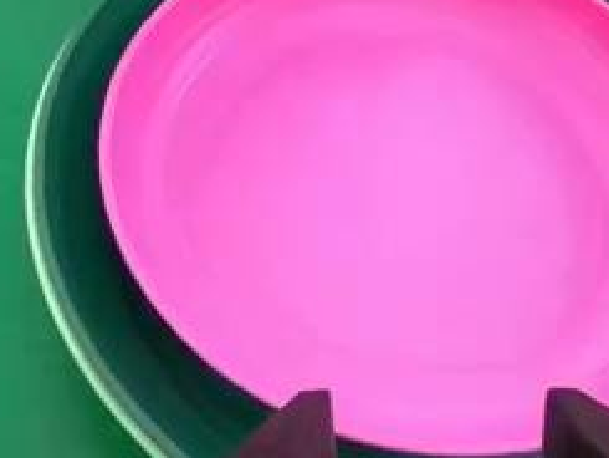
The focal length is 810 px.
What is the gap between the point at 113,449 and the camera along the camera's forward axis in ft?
0.712

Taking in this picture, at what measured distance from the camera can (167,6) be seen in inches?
9.96

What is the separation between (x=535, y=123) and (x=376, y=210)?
0.069m

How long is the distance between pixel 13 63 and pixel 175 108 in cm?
7.6

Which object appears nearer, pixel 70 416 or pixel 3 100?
pixel 70 416

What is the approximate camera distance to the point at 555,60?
0.283 meters

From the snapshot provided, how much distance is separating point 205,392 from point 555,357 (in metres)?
0.099

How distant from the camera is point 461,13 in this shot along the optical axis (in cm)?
28.9

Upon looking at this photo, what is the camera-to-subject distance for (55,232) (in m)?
0.215

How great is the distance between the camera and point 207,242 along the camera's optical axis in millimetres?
234

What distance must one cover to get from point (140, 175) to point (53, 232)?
0.031 m

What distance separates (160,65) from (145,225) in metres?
0.054

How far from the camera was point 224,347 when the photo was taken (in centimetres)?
20.3

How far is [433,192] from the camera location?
0.263 metres

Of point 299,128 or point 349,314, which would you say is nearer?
point 349,314

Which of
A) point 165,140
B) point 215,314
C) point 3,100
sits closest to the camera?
point 215,314

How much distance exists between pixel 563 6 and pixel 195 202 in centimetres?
14.5

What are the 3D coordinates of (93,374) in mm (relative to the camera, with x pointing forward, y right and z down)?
(197, -51, 36)

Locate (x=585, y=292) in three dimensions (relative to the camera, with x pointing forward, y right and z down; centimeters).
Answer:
(24.0, 8.6, 1.9)

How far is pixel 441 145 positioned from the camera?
27.4 cm

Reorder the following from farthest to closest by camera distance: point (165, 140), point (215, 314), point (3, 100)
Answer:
point (3, 100), point (165, 140), point (215, 314)

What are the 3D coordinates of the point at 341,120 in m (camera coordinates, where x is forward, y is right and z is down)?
(0.271, 0.013, -0.035)
